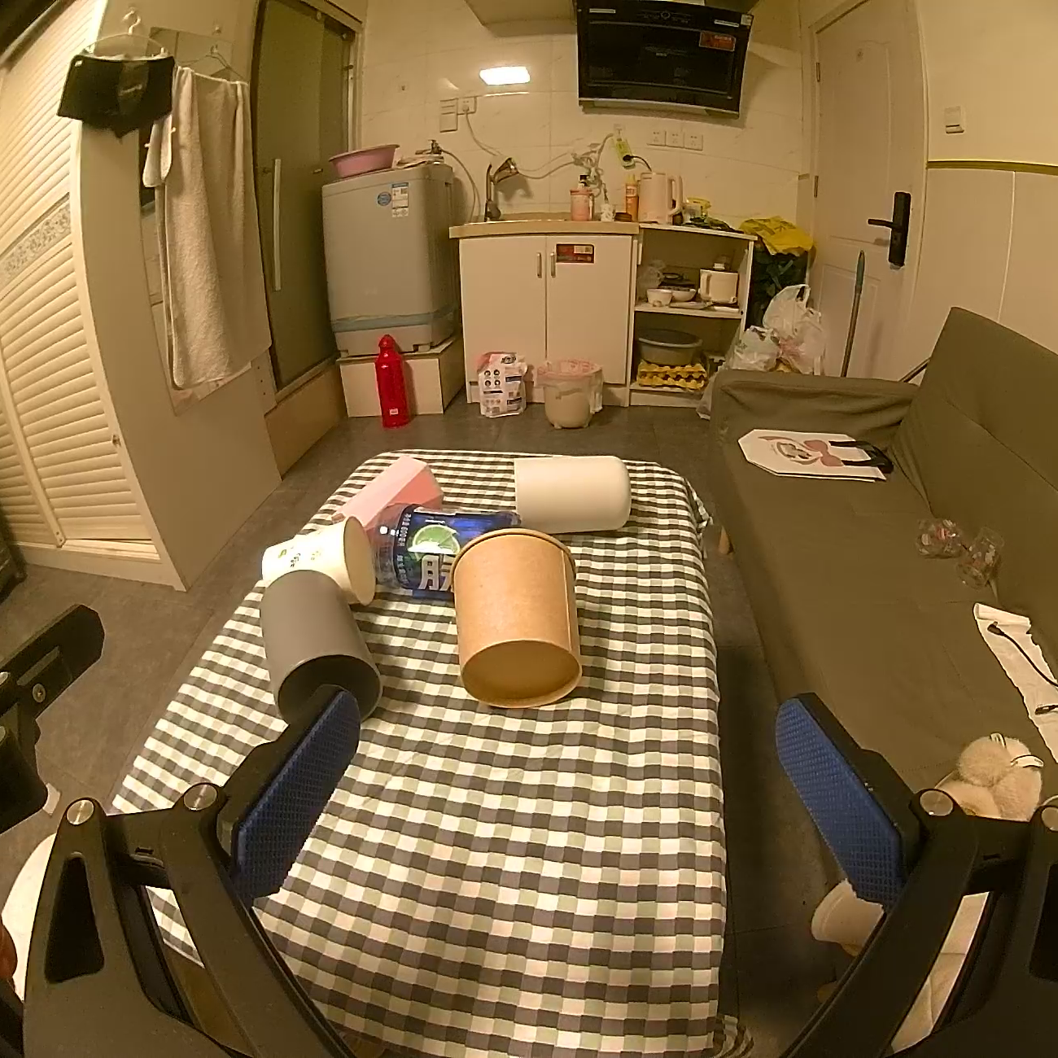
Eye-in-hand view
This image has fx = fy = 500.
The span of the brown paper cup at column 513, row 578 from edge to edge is 2.9 inches.
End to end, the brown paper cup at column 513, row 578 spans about 4.6 inches.
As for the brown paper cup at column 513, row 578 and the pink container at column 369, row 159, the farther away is the pink container.
